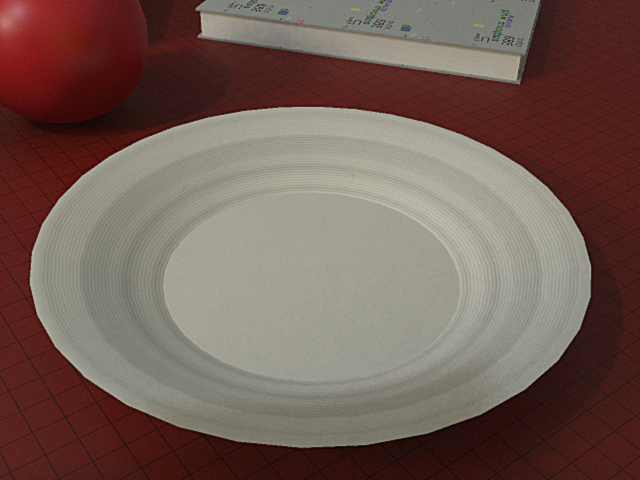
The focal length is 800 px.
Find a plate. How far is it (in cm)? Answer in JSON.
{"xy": [310, 277], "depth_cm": 26.0}
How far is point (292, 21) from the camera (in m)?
0.408
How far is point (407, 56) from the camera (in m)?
0.401
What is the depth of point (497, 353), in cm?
21.8
